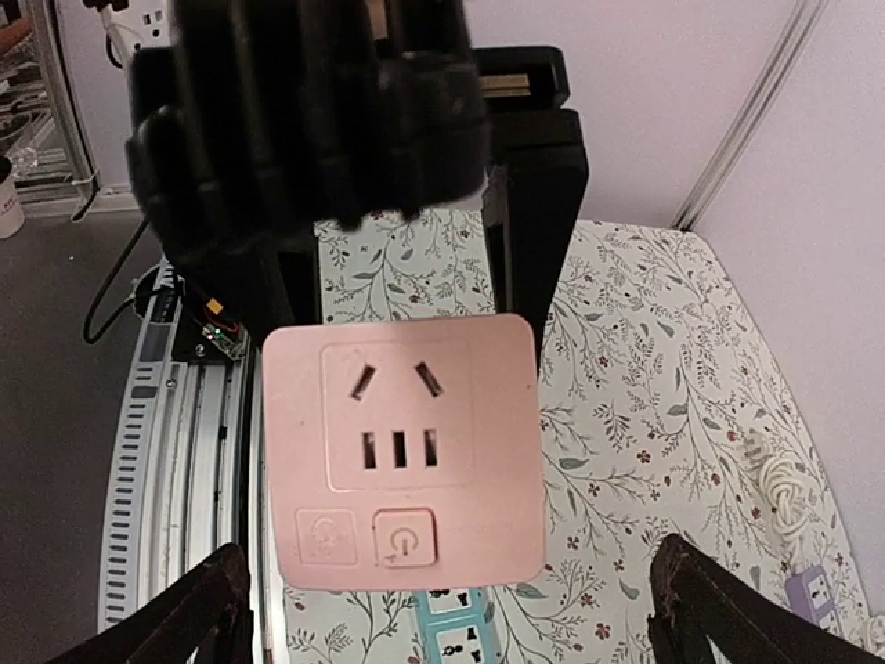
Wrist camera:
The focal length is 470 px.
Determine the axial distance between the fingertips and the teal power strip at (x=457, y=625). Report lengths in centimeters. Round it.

roughly 13 cm

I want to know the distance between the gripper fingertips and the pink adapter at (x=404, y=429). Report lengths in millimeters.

roughly 34 mm

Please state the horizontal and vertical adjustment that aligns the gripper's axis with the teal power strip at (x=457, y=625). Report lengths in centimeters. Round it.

right by 1 cm / down by 26 cm

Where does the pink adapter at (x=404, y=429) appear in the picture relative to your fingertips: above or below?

above

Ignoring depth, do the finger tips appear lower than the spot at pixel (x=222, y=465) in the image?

yes

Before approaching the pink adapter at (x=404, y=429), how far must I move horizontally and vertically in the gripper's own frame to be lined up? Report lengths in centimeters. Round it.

left by 1 cm / up by 3 cm

